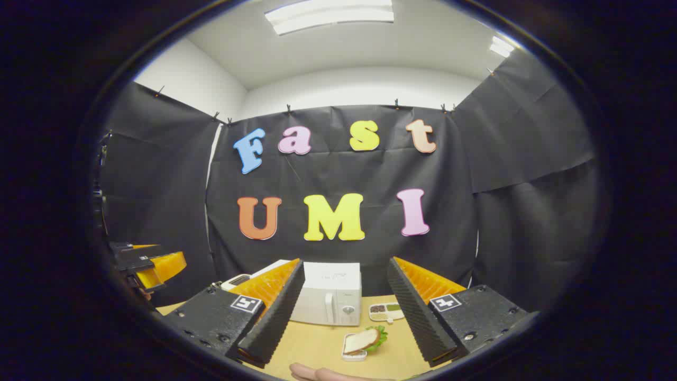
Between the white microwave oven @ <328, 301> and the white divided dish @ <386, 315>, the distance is 315 millimeters.
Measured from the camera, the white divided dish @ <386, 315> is 522 millimeters away.
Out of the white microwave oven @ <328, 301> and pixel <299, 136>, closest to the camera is the white microwave oven @ <328, 301>.
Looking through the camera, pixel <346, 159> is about 1021 millimeters away.
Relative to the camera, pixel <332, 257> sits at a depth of 901 millimeters.
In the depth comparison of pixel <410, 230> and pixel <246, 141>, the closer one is pixel <410, 230>.
